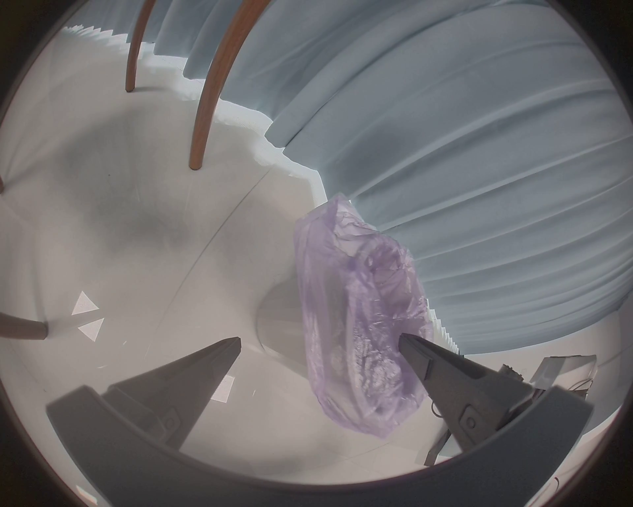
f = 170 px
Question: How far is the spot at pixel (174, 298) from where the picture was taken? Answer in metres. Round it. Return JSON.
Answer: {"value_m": 0.22}

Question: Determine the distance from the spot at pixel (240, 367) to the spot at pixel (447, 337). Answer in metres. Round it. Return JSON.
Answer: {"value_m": 1.81}

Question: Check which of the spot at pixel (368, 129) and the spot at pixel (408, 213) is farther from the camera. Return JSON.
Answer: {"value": "spot at pixel (408, 213)"}

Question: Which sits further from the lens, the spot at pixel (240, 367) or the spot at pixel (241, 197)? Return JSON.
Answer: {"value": "spot at pixel (241, 197)"}

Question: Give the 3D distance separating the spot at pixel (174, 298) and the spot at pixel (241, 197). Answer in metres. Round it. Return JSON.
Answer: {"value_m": 0.24}

